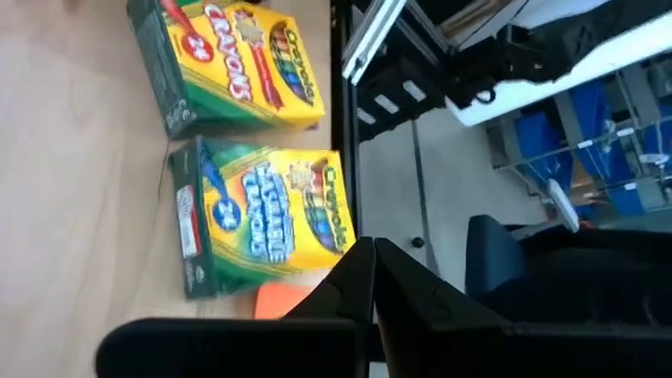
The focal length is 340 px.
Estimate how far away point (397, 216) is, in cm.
192.5
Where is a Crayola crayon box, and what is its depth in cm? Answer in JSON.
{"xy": [225, 56], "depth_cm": 17.6}
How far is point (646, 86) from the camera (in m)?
2.83
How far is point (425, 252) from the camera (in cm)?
204.1
